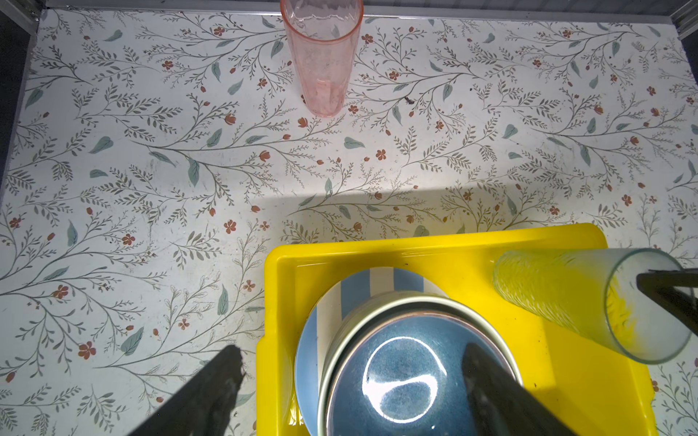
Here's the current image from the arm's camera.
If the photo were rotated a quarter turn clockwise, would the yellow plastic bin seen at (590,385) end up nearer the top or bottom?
Bottom
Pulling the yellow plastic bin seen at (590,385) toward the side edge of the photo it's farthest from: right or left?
Left
